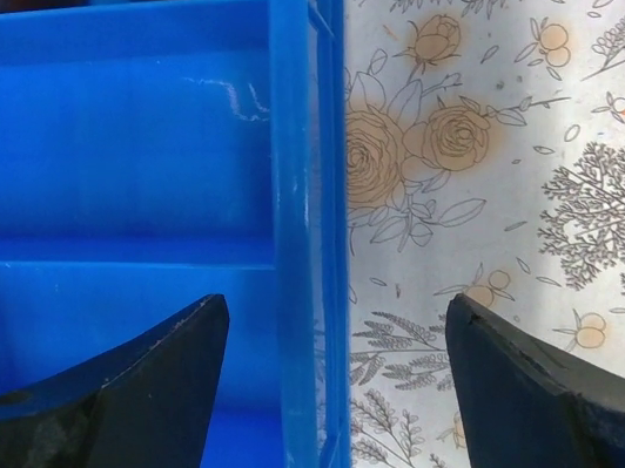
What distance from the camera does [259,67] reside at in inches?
8.41

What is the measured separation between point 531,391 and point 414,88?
15.1 centimetres

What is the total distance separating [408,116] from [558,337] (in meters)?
0.11

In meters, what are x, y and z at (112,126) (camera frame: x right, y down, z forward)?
(-0.090, -0.048, 0.233)

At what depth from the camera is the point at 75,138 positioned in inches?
9.35

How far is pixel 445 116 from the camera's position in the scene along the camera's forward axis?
204 millimetres

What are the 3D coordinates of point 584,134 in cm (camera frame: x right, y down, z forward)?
(10.6, -3.9, 19.3)

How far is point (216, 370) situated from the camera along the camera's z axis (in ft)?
0.46

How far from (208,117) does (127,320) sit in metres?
0.10

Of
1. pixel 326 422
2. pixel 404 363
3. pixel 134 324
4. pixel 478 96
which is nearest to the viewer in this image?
pixel 326 422

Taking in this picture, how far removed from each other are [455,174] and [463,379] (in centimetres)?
10.3

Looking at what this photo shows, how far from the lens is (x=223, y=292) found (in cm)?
23.1

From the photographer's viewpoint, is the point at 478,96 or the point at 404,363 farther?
the point at 404,363

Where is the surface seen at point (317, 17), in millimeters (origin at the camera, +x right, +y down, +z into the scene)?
(2, -62, 146)

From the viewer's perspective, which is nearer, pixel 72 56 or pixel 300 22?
pixel 300 22

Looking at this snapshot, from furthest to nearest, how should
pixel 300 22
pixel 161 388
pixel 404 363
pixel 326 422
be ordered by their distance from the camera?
pixel 404 363, pixel 326 422, pixel 300 22, pixel 161 388

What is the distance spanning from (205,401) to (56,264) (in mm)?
90

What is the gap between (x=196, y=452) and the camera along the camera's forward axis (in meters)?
0.12

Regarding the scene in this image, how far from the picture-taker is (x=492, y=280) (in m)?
0.21

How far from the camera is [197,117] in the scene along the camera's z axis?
0.22m

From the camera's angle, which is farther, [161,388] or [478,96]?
[478,96]

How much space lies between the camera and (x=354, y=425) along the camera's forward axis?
229 mm

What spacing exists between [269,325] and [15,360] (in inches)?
5.37
